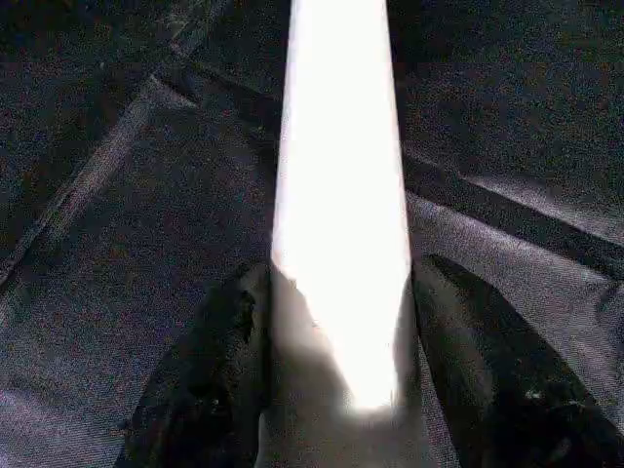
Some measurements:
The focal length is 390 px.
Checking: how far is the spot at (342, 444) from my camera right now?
~80 mm
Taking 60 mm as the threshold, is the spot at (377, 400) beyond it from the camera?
yes
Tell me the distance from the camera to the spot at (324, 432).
~81 mm
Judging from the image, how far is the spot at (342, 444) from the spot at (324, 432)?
~4 mm
